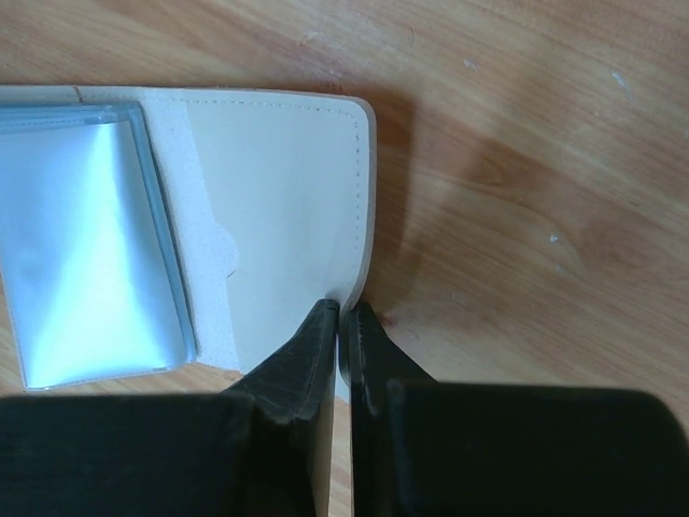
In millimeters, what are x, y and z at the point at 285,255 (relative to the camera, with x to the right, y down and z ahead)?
(-19, -1, 149)

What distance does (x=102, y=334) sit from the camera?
0.16 m

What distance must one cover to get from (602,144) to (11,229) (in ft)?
0.58

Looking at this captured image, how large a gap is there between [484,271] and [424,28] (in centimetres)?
6.6

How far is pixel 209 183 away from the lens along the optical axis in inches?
5.74

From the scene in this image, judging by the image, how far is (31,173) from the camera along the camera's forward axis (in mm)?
143

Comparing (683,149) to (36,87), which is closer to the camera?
(683,149)

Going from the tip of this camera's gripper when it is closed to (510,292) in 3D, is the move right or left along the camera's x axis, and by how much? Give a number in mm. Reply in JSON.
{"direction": "right", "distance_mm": 55}

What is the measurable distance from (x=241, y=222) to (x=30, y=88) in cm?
8.3

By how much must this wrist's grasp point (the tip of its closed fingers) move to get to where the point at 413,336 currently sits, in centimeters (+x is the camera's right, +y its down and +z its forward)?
(3.0, 0.8, 0.1)

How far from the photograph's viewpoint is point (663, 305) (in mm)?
121

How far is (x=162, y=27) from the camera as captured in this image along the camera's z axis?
0.423 feet

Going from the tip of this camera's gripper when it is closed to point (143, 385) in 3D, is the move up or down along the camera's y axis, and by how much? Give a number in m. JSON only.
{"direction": "down", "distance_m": 0.040}

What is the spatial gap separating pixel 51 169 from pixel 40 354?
0.07 m

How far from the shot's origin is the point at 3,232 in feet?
0.50

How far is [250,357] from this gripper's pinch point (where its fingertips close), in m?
0.04

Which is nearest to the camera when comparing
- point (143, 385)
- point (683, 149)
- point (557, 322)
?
point (683, 149)

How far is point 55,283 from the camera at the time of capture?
15.4 cm

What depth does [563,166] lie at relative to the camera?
11.4 centimetres

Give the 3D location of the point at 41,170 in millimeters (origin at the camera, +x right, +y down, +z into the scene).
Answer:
(-95, -28, 143)

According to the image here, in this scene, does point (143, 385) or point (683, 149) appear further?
point (143, 385)

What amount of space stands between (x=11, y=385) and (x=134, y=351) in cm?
13.1

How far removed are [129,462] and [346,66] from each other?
109mm

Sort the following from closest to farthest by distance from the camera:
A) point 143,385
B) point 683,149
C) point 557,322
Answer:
point 683,149 < point 557,322 < point 143,385

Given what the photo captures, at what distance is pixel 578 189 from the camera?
11.5 centimetres

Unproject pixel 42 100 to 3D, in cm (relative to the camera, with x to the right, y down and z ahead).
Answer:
(-10.0, -5.2, 15.0)

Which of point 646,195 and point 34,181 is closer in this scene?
point 646,195
